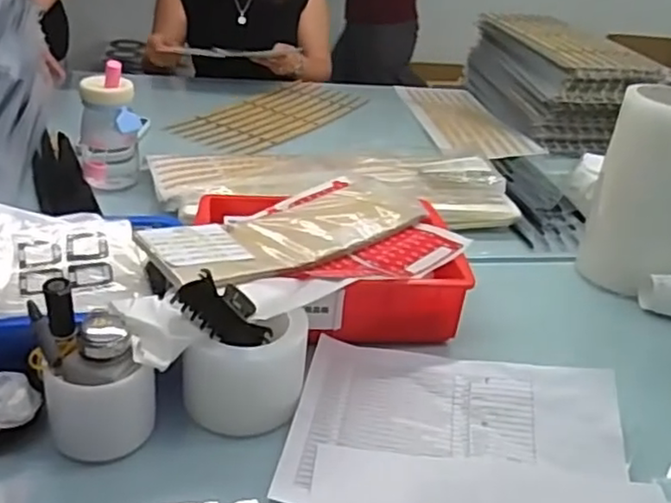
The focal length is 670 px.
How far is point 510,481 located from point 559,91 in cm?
88.6

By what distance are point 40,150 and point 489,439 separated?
0.851 meters

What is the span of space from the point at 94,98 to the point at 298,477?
64.6 centimetres

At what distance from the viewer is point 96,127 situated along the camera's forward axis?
97.7cm

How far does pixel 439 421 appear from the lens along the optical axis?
632 mm

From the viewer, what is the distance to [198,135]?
1.244 metres

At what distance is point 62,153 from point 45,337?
2.226 feet

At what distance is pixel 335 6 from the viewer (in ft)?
7.538

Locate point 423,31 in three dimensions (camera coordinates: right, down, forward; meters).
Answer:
(0.305, -0.763, 2.282)

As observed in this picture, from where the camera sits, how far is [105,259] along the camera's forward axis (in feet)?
2.239

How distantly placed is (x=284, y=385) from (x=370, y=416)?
0.282 ft

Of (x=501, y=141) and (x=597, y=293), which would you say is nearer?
(x=597, y=293)

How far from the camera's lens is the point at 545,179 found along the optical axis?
1.133 metres

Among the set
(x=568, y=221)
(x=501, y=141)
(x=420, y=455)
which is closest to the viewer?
(x=420, y=455)

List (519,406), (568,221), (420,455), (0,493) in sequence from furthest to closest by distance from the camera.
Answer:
(568,221)
(519,406)
(420,455)
(0,493)

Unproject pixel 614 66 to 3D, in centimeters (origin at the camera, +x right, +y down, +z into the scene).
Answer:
(53.5, -35.5, 126.7)

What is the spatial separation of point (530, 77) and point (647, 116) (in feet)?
1.972

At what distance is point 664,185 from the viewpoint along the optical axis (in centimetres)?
80.2

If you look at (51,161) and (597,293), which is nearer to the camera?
(597,293)

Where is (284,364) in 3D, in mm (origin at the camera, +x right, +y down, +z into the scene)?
(-46, 102, 609)

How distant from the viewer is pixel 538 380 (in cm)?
66.4

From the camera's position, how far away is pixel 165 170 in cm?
97.8

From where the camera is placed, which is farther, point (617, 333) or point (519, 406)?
point (617, 333)
